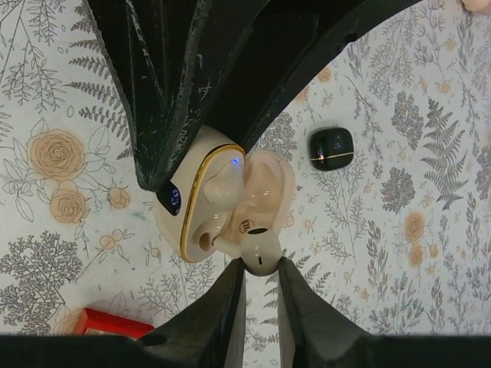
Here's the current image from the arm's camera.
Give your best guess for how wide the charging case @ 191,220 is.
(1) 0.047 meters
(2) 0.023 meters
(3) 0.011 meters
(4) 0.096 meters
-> 1
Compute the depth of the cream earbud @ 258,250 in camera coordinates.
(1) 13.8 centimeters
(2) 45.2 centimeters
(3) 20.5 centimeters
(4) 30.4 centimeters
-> 1
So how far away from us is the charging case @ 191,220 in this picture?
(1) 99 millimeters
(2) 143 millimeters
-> 2
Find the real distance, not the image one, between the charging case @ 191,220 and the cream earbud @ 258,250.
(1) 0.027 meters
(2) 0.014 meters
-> 1
